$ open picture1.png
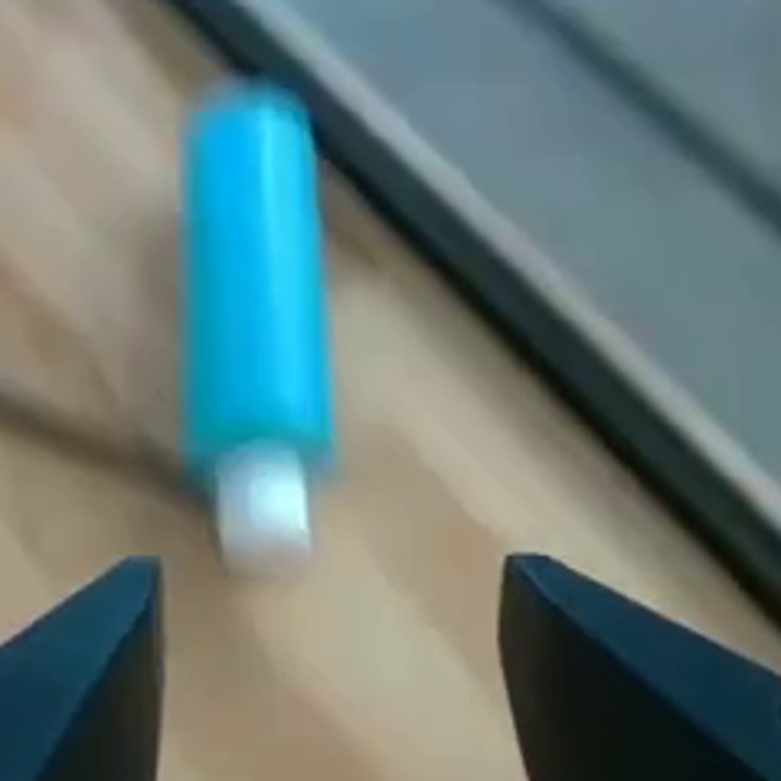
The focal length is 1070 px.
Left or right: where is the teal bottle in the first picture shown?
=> left
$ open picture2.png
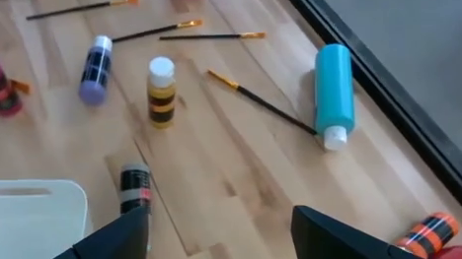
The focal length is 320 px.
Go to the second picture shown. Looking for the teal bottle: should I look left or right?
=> right
